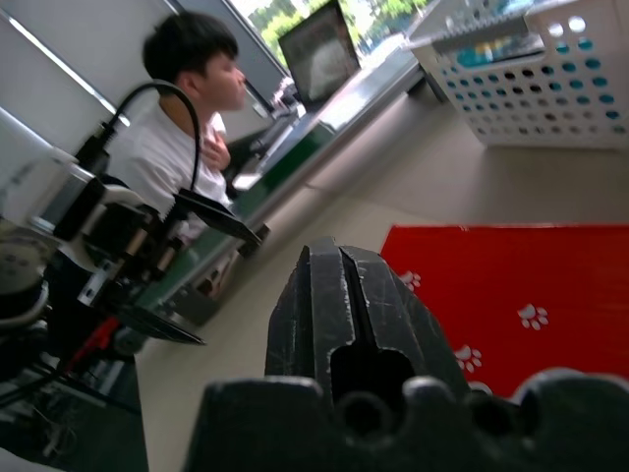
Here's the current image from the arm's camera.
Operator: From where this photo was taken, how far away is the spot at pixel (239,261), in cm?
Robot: 55.6
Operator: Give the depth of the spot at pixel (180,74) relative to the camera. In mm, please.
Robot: 913
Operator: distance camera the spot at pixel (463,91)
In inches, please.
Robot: 13.1
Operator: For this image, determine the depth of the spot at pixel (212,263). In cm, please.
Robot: 48.5
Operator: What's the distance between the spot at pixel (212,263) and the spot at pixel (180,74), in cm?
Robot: 62.5
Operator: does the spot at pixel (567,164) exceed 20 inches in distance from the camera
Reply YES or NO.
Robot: NO
